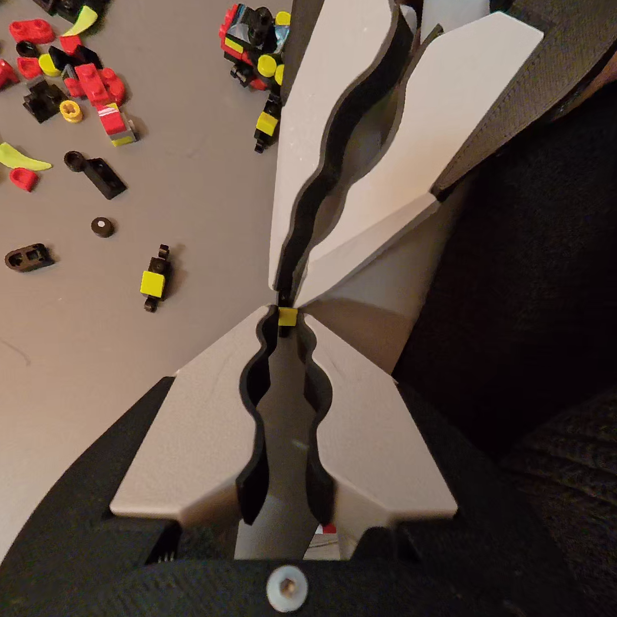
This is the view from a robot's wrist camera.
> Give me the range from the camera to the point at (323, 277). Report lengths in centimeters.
~13.3 centimeters
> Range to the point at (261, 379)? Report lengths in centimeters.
~9.7 centimeters
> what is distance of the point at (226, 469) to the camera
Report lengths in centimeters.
~6.7 centimeters
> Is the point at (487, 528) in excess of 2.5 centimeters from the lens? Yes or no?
Yes
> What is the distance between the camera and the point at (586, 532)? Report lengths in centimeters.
~8.2 centimeters
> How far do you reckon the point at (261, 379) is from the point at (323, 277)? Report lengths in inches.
~2.0 inches
